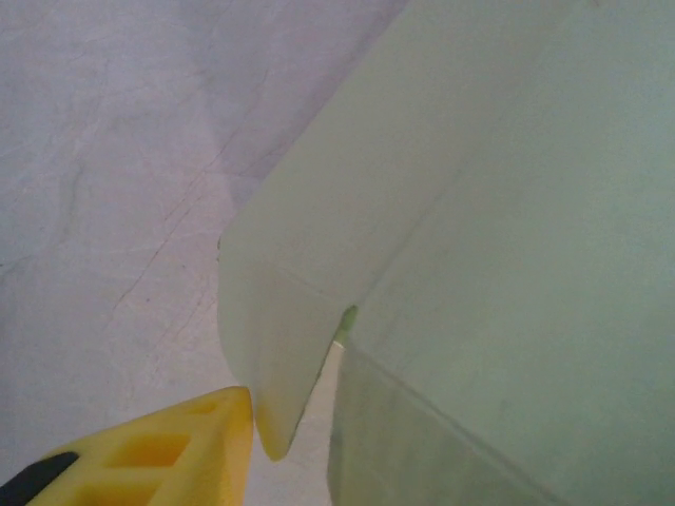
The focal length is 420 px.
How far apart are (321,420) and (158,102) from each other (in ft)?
0.56

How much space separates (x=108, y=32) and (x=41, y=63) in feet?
0.13

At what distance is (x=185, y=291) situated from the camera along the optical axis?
18.1 centimetres

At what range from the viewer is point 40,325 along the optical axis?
18.4 cm

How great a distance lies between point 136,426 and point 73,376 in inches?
5.17

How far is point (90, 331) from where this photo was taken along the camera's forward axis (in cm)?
18.1

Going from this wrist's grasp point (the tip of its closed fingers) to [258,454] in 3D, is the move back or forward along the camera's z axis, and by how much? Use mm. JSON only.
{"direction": "forward", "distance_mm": 67}

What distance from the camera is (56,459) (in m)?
0.06

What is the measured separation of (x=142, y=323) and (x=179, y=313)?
17 millimetres

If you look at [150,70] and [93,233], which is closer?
[93,233]

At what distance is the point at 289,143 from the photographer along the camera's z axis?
19.4 cm

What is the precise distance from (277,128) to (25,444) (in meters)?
0.17

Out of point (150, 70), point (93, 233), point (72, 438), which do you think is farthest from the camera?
point (150, 70)

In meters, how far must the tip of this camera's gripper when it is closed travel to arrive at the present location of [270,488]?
0.09

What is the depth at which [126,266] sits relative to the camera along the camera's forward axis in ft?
0.61

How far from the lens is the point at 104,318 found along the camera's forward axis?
0.595 ft

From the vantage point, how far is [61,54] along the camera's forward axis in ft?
0.74

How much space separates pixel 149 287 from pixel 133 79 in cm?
11.3

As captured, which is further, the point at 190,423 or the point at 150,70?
the point at 150,70

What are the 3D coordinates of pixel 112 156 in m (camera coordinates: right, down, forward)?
(-0.108, -0.048, 0.203)

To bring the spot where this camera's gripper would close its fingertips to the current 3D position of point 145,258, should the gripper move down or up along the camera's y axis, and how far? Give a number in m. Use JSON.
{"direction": "up", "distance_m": 0.033}

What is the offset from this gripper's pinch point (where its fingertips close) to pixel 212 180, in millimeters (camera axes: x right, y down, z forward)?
(-56, -70, 101)

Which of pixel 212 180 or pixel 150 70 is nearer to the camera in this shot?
pixel 212 180

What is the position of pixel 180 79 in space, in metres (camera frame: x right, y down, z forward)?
(-0.077, -0.090, 0.211)

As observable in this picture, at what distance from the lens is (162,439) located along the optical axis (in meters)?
0.07

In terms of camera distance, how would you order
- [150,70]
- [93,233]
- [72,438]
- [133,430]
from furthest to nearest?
[150,70]
[93,233]
[72,438]
[133,430]

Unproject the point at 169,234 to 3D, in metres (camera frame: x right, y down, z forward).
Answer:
(-0.074, -0.009, 0.189)
